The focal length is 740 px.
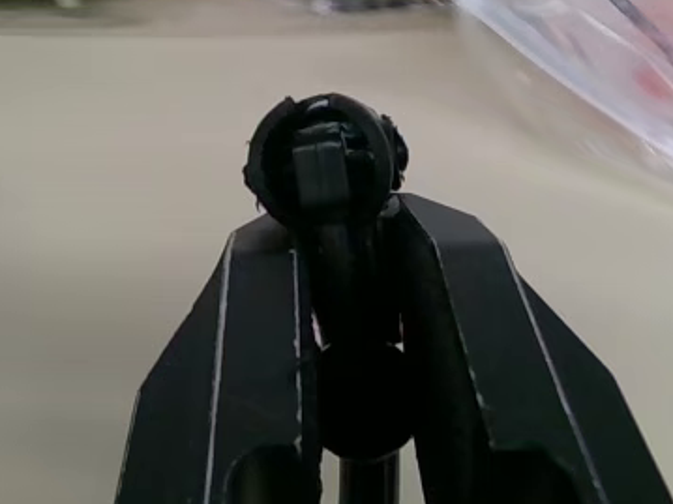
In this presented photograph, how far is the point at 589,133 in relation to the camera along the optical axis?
360mm

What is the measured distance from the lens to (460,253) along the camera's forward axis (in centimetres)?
7.9

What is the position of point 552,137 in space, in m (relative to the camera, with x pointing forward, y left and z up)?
(0.378, -0.110, 0.059)

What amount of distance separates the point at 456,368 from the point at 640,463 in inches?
0.64

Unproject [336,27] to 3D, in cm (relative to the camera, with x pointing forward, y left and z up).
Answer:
(46.6, 0.0, 14.7)

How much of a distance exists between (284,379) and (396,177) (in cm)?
3.6

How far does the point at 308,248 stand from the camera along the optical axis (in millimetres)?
85

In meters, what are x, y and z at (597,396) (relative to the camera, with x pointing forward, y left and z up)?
(0.066, -0.022, -0.012)

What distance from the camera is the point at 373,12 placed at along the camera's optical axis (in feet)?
1.537

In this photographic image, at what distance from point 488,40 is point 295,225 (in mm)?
351

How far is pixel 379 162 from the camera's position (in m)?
0.087

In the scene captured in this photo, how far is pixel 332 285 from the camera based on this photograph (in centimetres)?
8.5

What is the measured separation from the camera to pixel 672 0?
433 millimetres

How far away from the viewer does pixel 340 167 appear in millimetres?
83

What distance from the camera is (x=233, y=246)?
0.273ft
